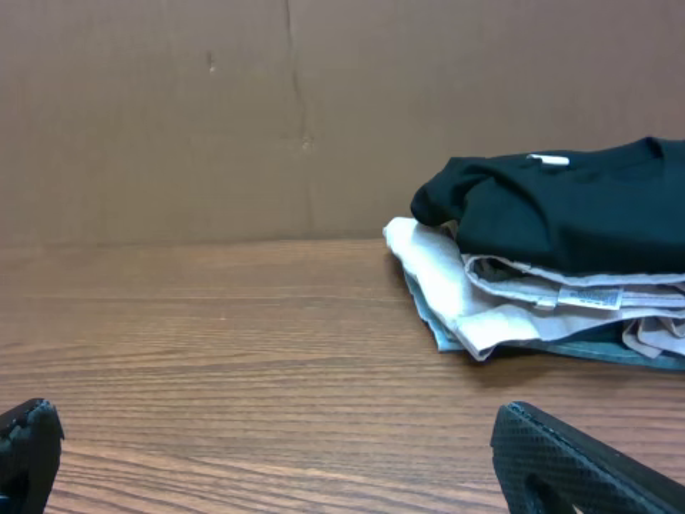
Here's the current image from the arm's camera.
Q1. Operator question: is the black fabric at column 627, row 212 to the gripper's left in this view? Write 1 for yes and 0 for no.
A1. 0

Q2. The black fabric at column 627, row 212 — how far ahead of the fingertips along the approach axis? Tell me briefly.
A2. 22.5cm forward.

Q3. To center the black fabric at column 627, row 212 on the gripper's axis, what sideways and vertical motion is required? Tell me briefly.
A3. Move 23.7cm right and 3.2cm down.

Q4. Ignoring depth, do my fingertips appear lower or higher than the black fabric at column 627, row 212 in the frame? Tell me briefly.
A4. The fingertips are lower in the frame.

